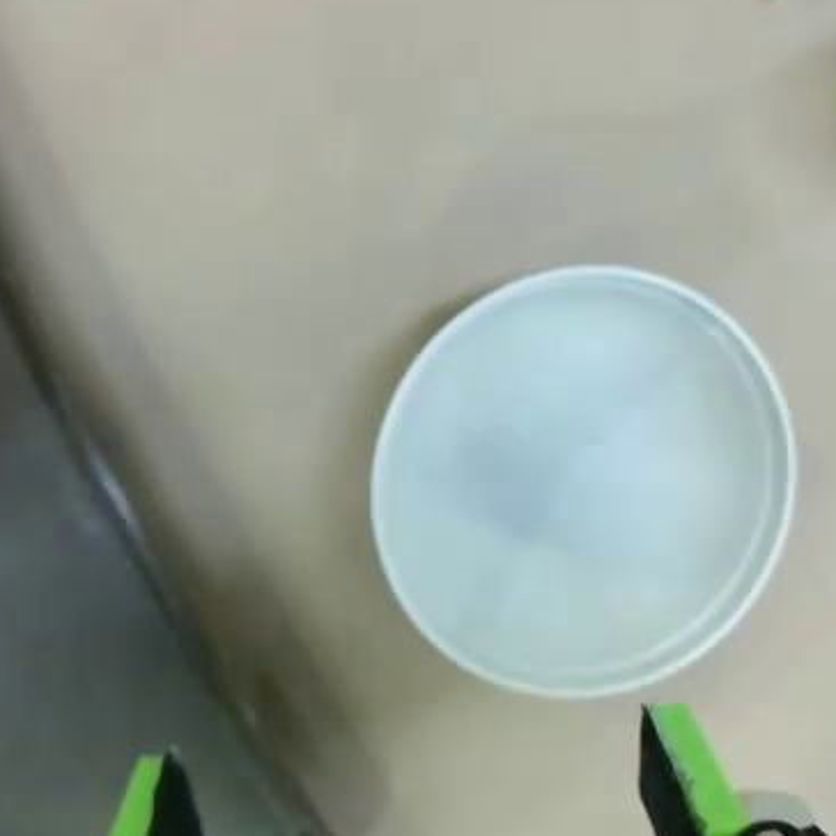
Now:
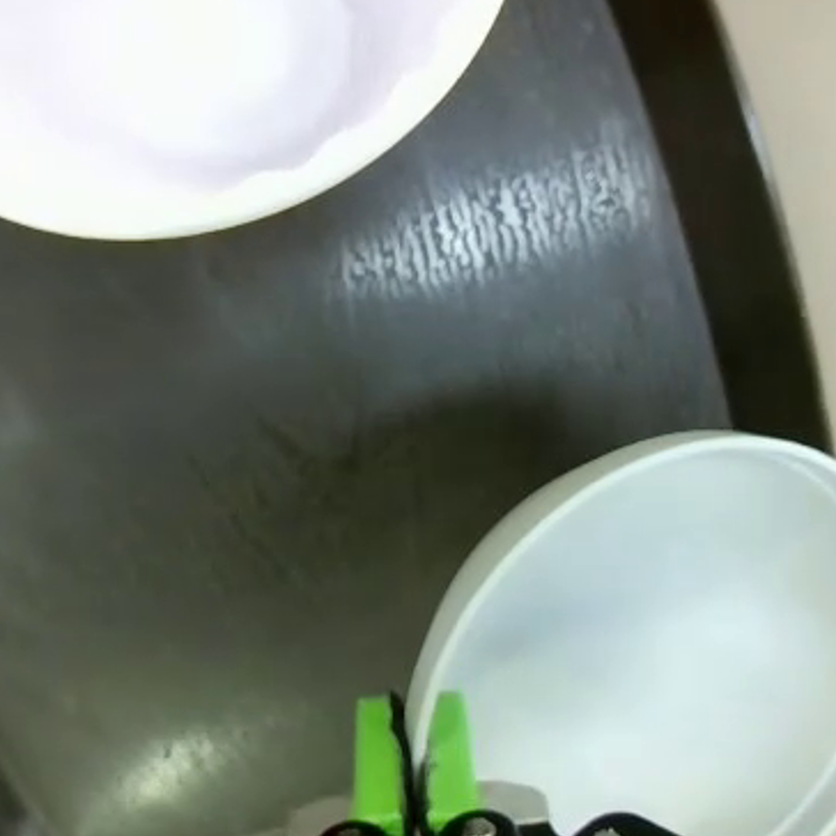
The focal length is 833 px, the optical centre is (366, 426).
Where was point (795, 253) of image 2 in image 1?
[209, 494]
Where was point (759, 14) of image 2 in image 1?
[133, 262]
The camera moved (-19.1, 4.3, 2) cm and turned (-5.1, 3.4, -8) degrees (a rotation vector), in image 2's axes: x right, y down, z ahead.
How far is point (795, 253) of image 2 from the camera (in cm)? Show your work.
Same point in image 1: (209, 494)
Lens distortion: too large to triangulate
Depth ≈ 22.3 cm
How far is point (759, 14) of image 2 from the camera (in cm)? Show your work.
Same point in image 1: (133, 262)
Lens distortion: too large to triangulate
Depth ≈ 20.7 cm
